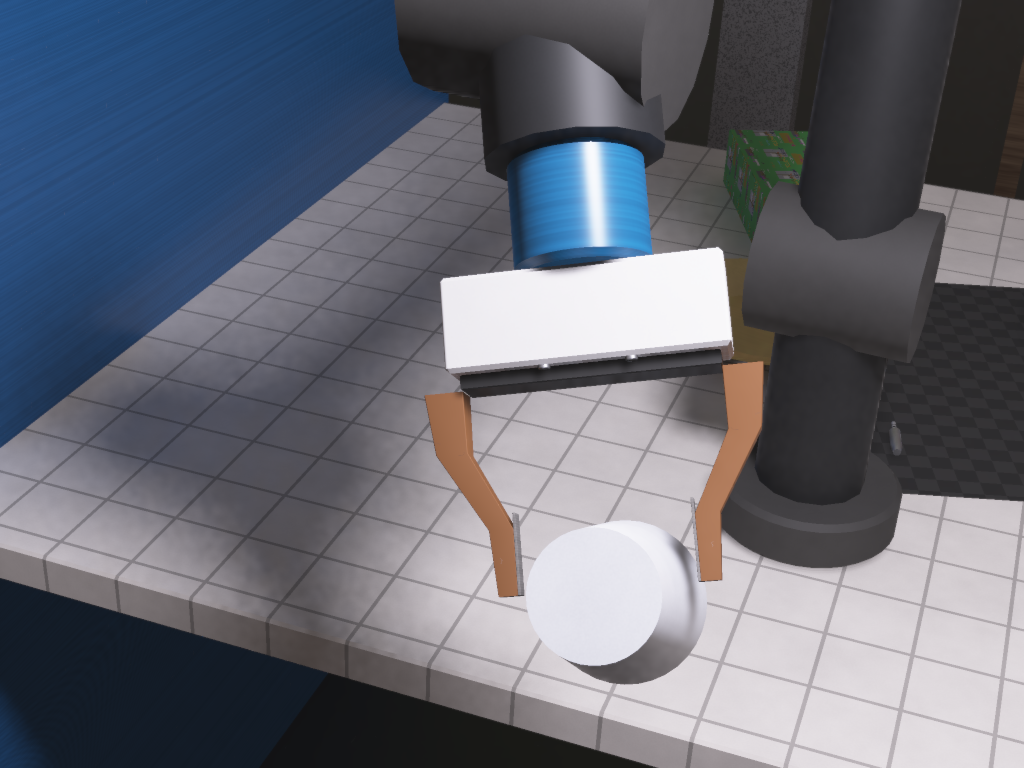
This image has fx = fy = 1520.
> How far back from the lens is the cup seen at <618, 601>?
approximately 52.4 cm
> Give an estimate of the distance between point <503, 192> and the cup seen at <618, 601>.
approximately 104.7 cm
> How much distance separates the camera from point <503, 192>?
approximately 153.6 cm
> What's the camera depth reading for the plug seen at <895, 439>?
approximately 113.0 cm
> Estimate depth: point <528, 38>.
approximately 58.4 cm
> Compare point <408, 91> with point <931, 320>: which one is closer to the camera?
point <931, 320>
